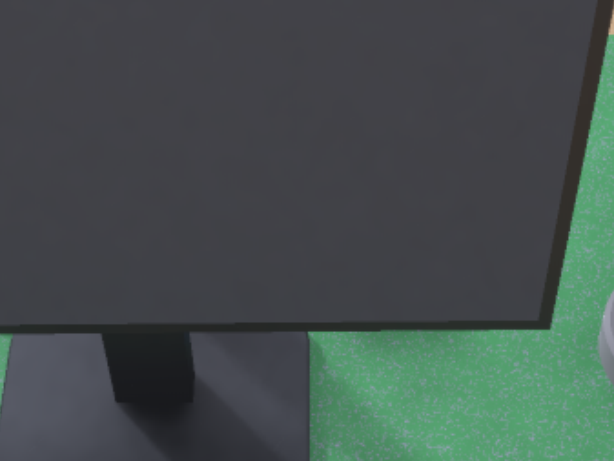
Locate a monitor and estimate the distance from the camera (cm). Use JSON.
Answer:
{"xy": [113, 153], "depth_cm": 82.1}

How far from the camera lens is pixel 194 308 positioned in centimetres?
93.1

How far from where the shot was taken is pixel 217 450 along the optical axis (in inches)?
39.62

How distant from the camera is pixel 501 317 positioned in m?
0.939

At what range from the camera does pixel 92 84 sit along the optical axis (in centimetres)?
78.0

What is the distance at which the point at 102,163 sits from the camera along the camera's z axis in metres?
0.827

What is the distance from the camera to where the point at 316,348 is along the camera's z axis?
1073 mm

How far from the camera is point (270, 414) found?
102.5cm
